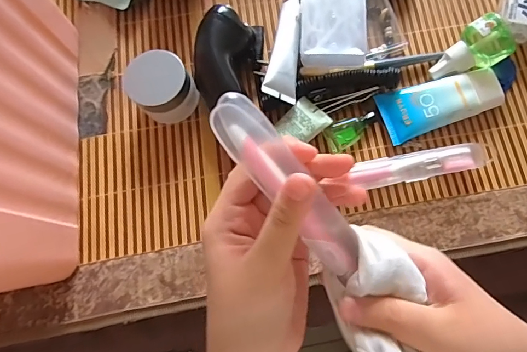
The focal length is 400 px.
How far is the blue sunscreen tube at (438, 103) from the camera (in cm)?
38.0
